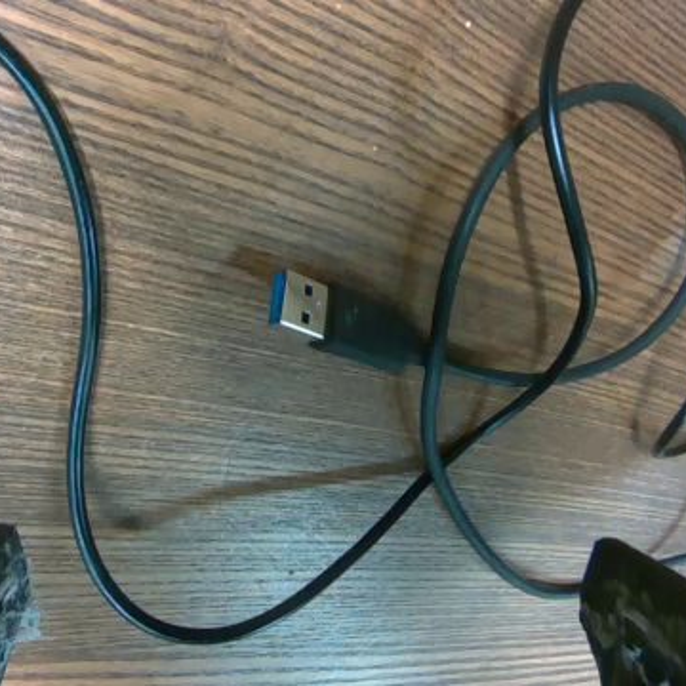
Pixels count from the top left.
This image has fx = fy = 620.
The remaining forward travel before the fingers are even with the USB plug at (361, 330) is 6 centimetres.
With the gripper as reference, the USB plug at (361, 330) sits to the right.
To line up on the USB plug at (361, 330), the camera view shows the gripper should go up.
